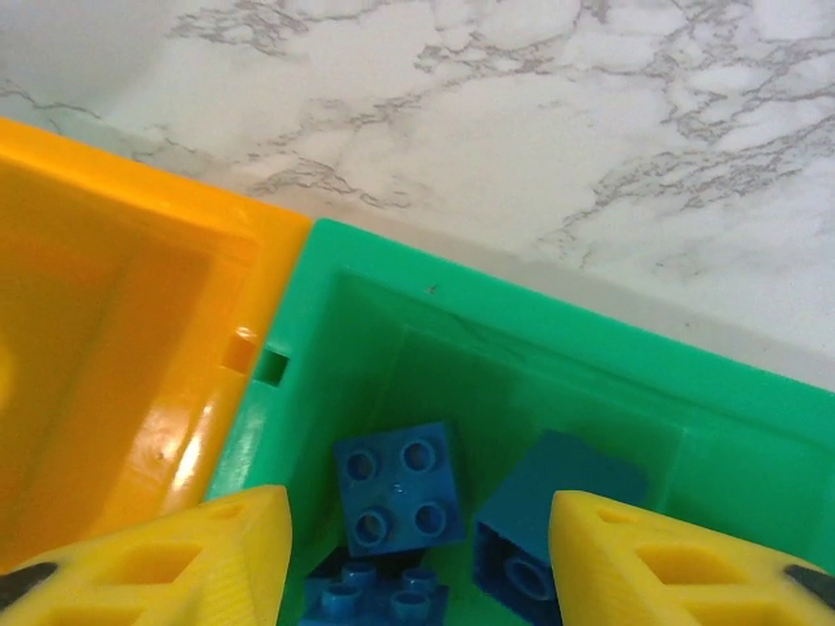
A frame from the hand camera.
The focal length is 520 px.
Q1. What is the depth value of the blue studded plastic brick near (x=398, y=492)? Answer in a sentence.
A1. I'd estimate 13.7 centimetres.

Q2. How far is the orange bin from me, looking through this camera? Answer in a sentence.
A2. It's about 20.7 centimetres away.

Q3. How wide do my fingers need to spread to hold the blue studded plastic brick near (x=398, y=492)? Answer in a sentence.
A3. My estimate is 3.1 centimetres.

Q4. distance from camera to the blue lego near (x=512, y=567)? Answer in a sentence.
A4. It's 12.3 centimetres away.

